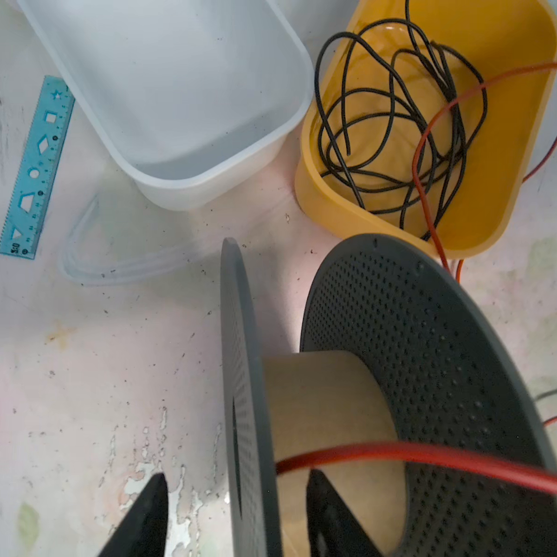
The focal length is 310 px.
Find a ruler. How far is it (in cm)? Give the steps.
Position in the image: (44, 144)
Endpoints: (21, 163), (56, 172)
Size in the image = sqrt((56 - 21)^2 + (172 - 163)^2) = 36 px
Physical size ≈ 3.1 cm
Depth = focal length * physical size / size in the image = 310 * 3.1 / 36 = 26.7 cm
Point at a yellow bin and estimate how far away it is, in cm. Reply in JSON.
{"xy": [505, 35], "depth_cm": 28.5}
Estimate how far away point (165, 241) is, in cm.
27.4
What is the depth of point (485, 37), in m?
0.294
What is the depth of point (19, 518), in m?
0.236
